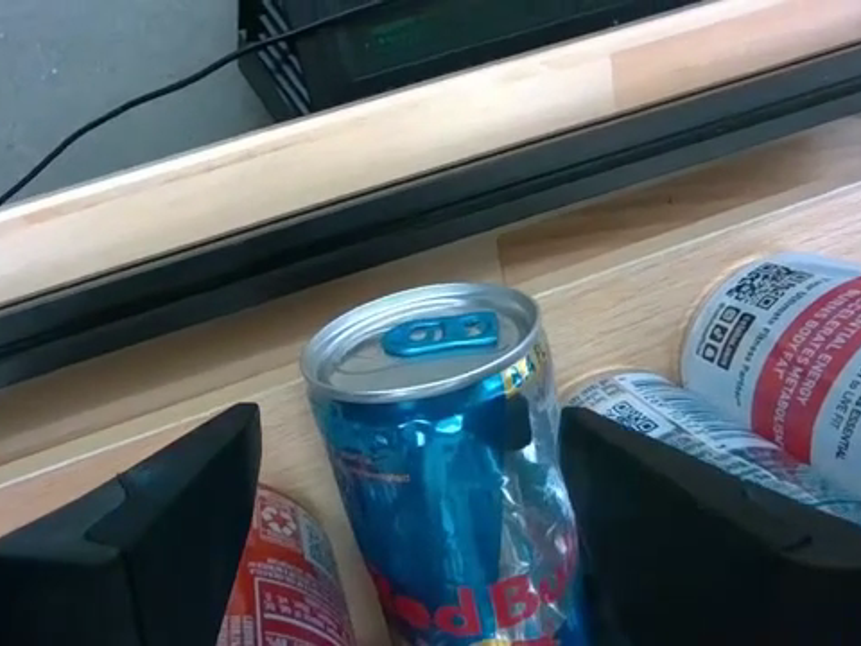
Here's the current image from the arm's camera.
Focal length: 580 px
**Question:** Which appears later when sweeping across the photo from right to left, the red-and-white can at (809, 366) or the blue can at (447, 471)? Format: JSON
**Answer:** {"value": "the blue can"}

**Question:** If you spun the picture half a turn, which of the blue can at (447, 471) or the red-and-white can at (809, 366) would sit lower in the frame? Format: JSON
**Answer:** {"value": "the red-and-white can"}

**Question:** If you convert top-origin pixel y to y-up coordinates using y' = height - y, which has the smaller y', the blue can at (447, 471) or the red-and-white can at (809, 366)? Format: JSON
**Answer:** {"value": "the blue can"}

**Question:** Which direction, left or right as seen by the camera, moves the blue can at (447, 471) horizontally farther from the red-and-white can at (809, 366)? Format: JSON
**Answer:** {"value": "left"}

